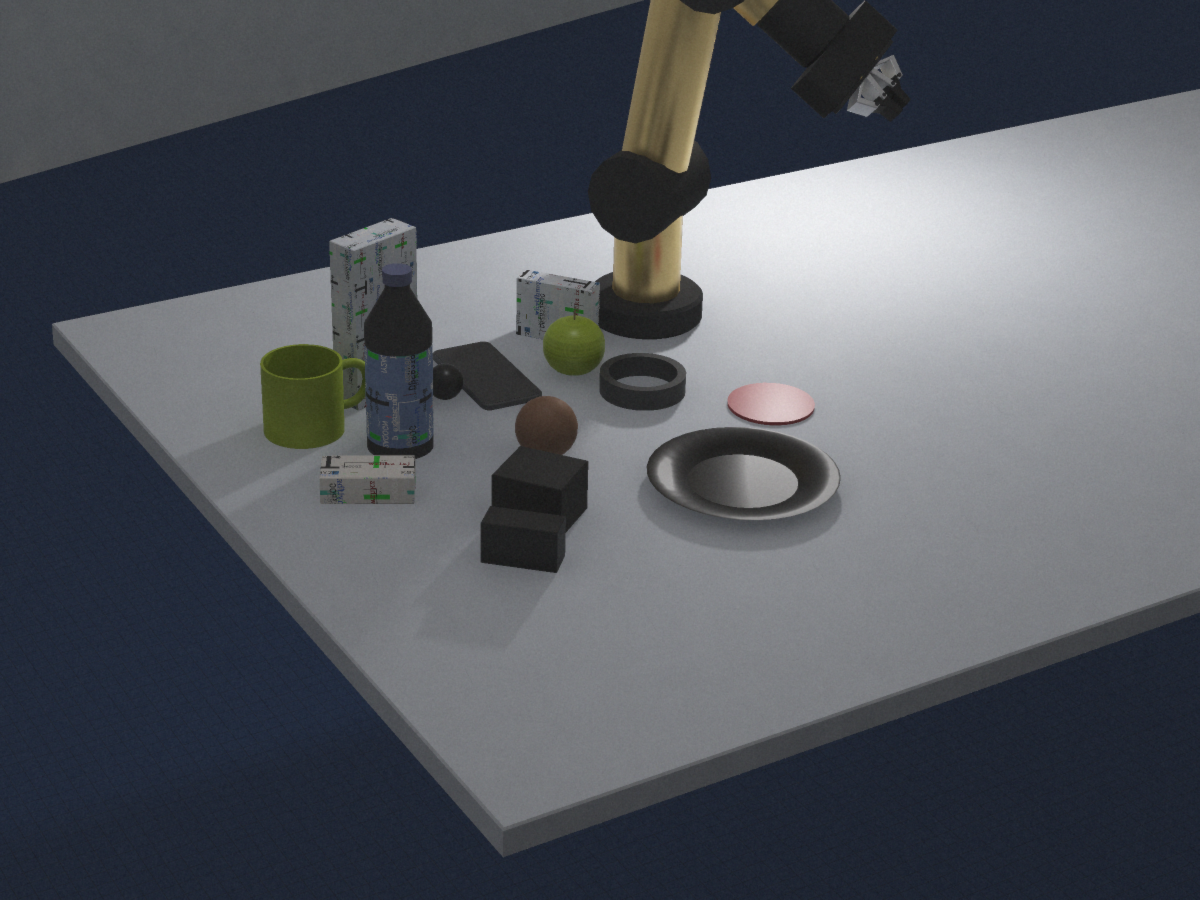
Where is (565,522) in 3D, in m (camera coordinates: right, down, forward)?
(-0.033, 0.069, 2.155)

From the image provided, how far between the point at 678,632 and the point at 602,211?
0.675 m

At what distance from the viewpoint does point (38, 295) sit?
16.205 feet

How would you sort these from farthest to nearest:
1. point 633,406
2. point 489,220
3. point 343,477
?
point 489,220, point 633,406, point 343,477

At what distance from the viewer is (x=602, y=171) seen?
2546mm

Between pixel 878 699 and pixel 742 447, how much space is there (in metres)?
0.460

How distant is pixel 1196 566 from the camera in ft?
7.174

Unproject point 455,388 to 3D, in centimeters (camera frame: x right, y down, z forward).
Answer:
(-15.7, -6.7, 244.4)

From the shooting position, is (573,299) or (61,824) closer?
(573,299)

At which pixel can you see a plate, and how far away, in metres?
(743, 473), 2.322 metres

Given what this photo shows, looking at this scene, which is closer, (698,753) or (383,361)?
(698,753)

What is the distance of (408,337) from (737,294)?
587 mm

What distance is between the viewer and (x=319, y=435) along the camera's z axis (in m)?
2.353

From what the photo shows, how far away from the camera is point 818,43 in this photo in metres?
2.354

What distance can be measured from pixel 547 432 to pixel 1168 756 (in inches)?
63.41

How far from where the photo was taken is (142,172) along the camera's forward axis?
220.57 inches

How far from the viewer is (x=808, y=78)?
7.693ft

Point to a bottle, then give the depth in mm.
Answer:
(398, 370), 2287 mm

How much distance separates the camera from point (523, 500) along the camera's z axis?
220.0 cm
